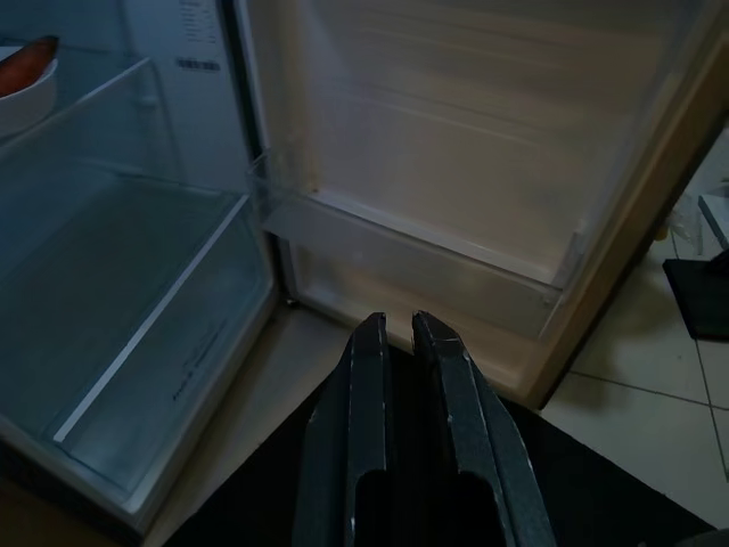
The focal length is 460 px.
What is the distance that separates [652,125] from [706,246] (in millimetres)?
870

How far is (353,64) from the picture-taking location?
0.500 m

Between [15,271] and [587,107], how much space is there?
75.1 centimetres

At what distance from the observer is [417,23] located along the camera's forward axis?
0.436 m

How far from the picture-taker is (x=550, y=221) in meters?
0.506

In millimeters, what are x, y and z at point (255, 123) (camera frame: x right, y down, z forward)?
(-150, -209, 607)

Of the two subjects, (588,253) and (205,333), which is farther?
(205,333)

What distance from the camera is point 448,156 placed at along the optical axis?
0.523 m

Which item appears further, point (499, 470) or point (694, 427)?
point (694, 427)

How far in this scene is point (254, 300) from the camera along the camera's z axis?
0.810 metres

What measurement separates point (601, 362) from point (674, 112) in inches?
23.69

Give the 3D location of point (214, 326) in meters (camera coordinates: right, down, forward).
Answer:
(-0.247, 0.077, 0.733)

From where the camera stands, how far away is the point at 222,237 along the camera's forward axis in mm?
701

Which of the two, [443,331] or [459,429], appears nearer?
[459,429]

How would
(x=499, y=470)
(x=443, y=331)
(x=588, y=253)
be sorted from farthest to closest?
(x=588, y=253)
(x=443, y=331)
(x=499, y=470)

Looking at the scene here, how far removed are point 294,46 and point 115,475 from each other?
23.40 inches

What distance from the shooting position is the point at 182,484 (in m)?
0.690

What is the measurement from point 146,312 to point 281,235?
216 millimetres

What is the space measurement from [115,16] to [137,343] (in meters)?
0.416

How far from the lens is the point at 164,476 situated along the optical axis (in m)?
0.649

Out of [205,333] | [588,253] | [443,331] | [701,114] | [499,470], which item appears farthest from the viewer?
[205,333]

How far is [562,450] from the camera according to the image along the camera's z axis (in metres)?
0.746

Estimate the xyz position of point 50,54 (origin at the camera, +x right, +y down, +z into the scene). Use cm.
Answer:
(-33.5, -23.8, 47.0)
